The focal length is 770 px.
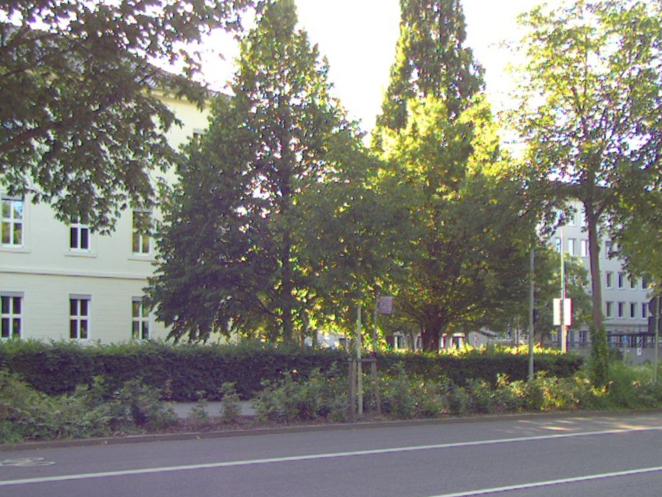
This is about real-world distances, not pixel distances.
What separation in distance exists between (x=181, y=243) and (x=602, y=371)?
1409cm

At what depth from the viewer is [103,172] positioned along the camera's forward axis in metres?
12.6

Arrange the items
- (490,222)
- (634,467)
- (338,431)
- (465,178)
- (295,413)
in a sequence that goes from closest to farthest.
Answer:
(634,467) < (338,431) < (295,413) < (490,222) < (465,178)

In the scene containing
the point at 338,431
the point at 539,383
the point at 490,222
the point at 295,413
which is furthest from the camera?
the point at 490,222

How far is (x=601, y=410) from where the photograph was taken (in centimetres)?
1934

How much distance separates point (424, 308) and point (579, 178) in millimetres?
12022

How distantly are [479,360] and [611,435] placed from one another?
14.3 meters

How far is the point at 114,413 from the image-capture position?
13.4m

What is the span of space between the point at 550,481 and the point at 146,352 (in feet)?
43.1

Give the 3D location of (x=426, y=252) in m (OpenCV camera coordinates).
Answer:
(3.36, 0.18, 28.55)

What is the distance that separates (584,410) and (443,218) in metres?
7.53

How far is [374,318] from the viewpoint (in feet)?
93.8

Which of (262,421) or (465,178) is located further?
(465,178)

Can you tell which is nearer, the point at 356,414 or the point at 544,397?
the point at 356,414

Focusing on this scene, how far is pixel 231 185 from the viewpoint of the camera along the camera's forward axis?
24.5 metres

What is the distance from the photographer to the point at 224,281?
24.9 m

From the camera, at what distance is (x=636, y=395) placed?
874 inches

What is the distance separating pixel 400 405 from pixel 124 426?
6.60 meters

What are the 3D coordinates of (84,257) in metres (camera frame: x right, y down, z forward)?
(-11.16, 0.34, 33.84)

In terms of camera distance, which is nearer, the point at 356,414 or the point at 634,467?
the point at 634,467

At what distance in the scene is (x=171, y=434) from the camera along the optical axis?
12.7 m

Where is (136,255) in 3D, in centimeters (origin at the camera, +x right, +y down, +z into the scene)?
(-910, 27, 3536)

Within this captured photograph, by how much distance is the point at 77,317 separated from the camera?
110 feet
